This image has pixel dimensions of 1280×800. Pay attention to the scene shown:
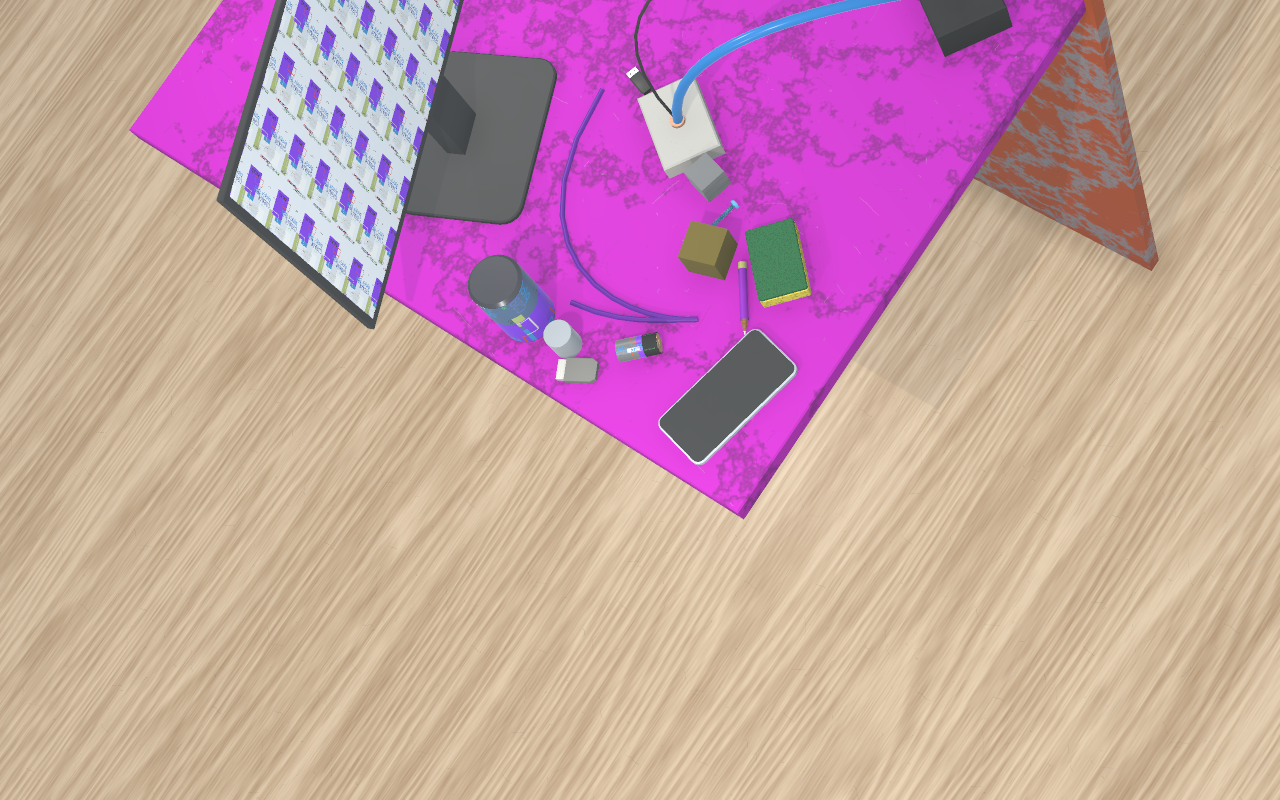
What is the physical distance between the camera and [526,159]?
2662 mm

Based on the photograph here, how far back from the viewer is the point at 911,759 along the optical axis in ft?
10.364

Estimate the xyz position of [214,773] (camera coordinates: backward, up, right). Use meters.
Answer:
(-3.478, -0.591, -0.674)

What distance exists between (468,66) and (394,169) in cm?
28.4

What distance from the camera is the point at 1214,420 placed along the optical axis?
318.4cm

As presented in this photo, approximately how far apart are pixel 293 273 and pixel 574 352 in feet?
4.208

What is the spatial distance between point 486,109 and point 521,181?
114 mm

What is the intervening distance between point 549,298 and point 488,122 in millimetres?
257

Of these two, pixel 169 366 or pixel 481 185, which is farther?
pixel 169 366

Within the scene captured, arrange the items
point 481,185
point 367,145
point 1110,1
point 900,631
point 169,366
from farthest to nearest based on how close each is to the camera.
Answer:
point 169,366 > point 1110,1 > point 900,631 > point 481,185 > point 367,145

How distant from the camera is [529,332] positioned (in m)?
2.564

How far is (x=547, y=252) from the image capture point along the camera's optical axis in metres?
2.625

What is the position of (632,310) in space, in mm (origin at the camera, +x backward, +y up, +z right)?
(-2563, 104, -9)

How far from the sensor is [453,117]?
8.680 ft

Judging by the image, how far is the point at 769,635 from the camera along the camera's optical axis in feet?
10.760

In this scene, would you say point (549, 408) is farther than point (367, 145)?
Yes

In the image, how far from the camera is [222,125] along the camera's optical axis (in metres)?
2.824
